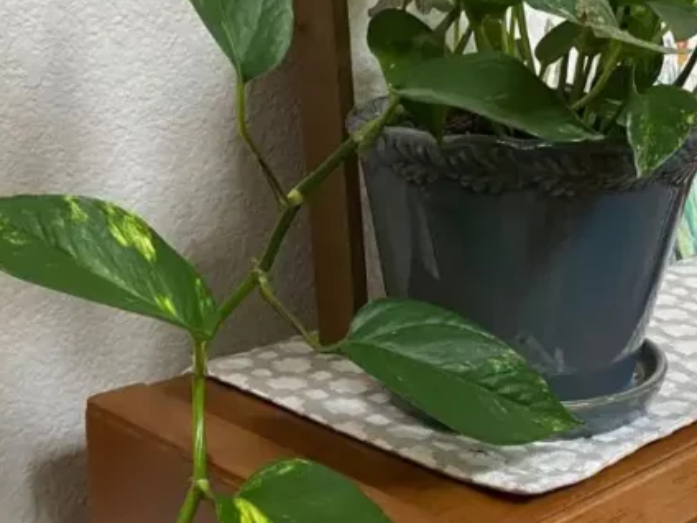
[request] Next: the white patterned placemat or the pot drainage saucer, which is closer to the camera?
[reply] the pot drainage saucer
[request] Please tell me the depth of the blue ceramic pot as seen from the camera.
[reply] 33.5 inches
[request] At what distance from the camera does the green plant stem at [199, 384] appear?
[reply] 32.5 inches
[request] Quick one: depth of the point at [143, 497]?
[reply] 36.6 inches
